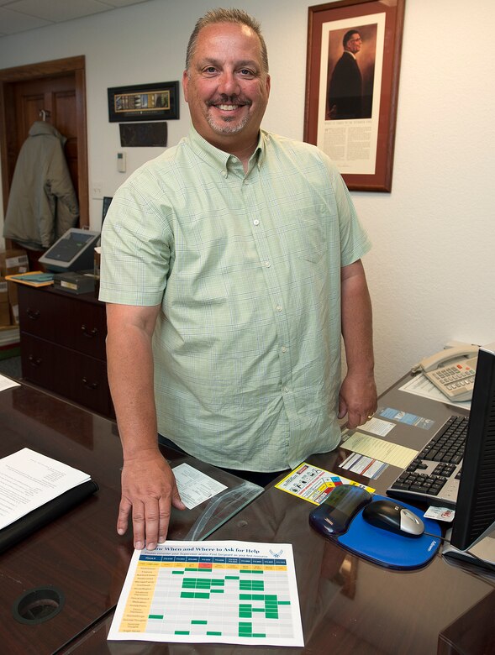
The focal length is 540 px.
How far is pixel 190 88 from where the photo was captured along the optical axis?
1.33m

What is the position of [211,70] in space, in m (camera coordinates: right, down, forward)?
(-0.09, -0.62, 1.29)

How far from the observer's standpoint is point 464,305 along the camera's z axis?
231 cm

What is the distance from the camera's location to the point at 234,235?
49.6 inches

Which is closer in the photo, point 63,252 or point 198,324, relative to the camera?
point 198,324

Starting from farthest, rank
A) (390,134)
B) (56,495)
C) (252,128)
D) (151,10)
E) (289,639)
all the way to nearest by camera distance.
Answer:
(151,10), (390,134), (252,128), (56,495), (289,639)

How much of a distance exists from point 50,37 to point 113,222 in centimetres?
341

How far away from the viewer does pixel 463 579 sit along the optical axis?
0.90 m

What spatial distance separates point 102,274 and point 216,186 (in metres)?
0.34

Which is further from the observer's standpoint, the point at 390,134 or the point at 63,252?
the point at 63,252

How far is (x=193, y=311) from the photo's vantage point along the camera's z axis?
49.2 inches

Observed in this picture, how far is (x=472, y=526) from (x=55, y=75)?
170 inches

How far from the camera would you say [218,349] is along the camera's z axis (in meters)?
1.25

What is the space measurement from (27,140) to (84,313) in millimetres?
2016

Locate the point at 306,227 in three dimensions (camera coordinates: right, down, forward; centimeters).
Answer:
(15, -25, 134)

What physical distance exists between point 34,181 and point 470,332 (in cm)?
347

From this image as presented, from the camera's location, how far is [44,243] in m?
4.23

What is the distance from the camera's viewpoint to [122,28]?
3385 millimetres

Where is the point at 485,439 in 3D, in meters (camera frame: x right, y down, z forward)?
(0.34, 0.16, 0.77)

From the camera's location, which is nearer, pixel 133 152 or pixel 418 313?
pixel 418 313

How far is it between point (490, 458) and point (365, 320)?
2.48 ft

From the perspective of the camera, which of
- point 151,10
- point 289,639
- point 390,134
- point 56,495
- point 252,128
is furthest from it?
point 151,10

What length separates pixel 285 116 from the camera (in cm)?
273
